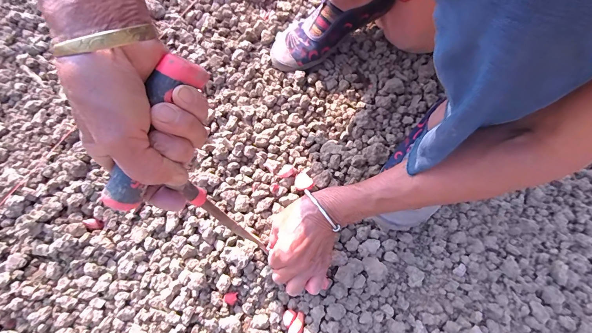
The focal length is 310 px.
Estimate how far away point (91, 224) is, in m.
0.446
